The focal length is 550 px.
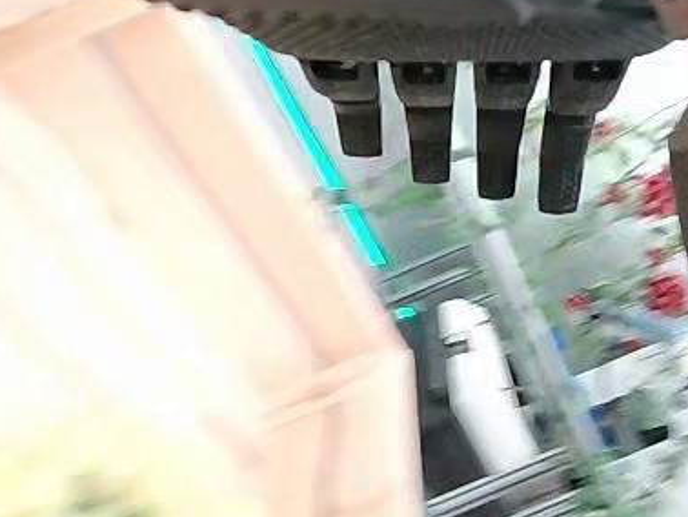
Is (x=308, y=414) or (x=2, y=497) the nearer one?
(x=2, y=497)

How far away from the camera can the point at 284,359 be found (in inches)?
17.61

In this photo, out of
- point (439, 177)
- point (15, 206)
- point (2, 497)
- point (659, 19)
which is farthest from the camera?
point (15, 206)

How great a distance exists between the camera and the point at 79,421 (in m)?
0.302

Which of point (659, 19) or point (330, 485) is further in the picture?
point (330, 485)

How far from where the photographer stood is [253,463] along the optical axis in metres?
0.408

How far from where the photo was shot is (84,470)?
0.890ft

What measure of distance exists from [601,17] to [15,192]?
13.84 inches

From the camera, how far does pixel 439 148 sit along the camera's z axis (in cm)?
14.5

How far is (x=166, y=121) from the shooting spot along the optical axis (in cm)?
38.8

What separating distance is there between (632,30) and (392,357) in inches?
15.12

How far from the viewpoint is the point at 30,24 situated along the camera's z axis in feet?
1.178

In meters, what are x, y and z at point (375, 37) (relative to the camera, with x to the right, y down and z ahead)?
(0.004, -0.028, 0.070)

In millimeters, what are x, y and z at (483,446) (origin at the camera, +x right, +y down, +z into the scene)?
(358, 478, 1392)

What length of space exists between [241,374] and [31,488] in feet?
0.659

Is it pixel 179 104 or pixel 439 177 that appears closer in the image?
pixel 439 177

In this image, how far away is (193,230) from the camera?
16.22 inches

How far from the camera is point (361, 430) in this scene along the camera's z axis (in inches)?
15.00

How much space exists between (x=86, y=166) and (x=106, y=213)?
33mm

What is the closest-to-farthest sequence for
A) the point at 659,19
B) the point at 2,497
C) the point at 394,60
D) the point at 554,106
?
1. the point at 659,19
2. the point at 394,60
3. the point at 554,106
4. the point at 2,497

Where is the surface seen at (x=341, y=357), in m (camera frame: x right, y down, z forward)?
(0.000, 0.077, 0.449)

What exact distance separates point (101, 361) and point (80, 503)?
0.310 feet

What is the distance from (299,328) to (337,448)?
10.0cm
